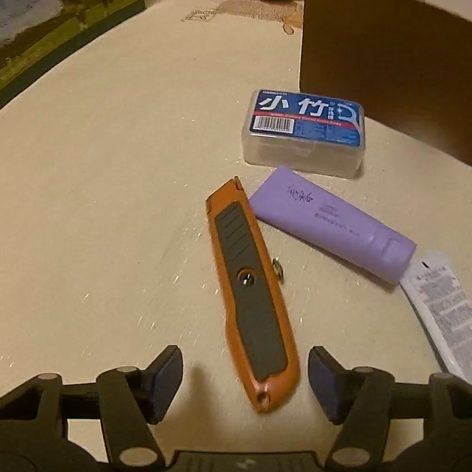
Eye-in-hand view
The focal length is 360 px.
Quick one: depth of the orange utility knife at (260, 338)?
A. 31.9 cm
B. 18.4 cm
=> B. 18.4 cm
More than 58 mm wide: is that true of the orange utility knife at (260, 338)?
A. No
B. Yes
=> A. No
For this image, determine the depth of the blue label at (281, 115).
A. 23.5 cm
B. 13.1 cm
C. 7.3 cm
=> A. 23.5 cm
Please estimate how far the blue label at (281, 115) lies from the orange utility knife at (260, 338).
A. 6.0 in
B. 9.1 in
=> A. 6.0 in
